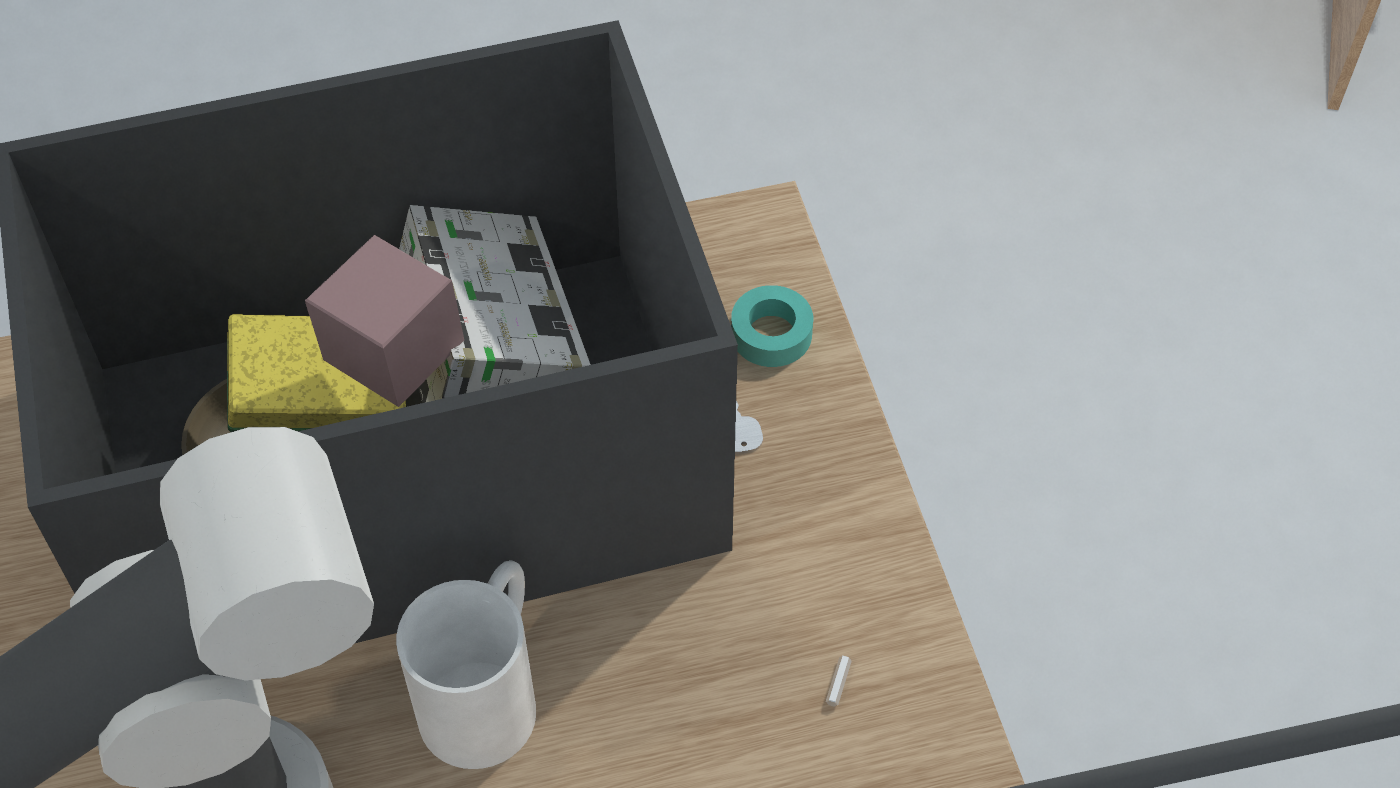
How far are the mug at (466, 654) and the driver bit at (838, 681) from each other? About 22.6 centimetres
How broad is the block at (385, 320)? About 8.1 centimetres
